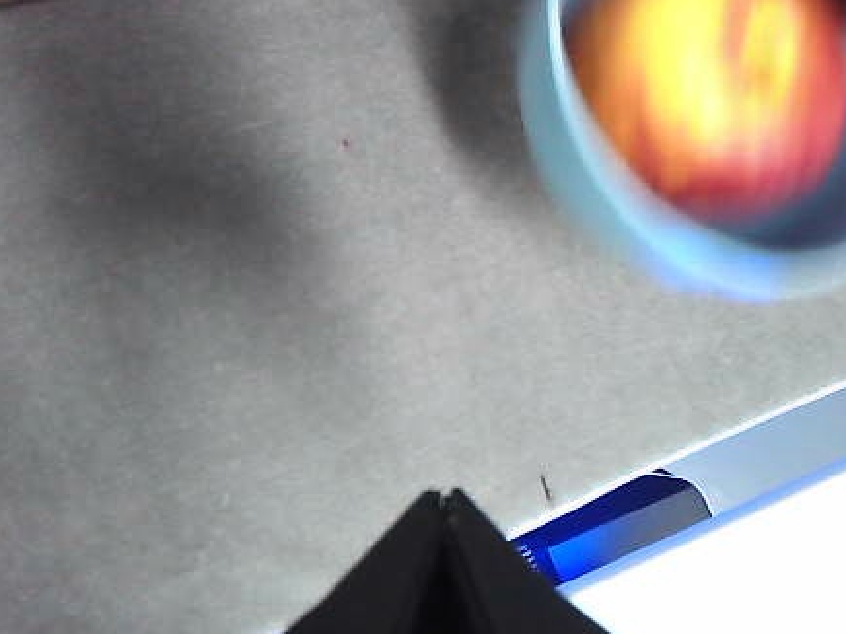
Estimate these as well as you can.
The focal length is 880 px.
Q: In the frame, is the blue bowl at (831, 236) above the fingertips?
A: Yep.
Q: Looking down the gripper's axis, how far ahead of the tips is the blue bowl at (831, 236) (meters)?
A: Approx. 0.160 meters.
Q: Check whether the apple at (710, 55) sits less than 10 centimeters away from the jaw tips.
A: Nope.
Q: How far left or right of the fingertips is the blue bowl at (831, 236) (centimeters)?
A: From here, 11.8 centimeters to the right.
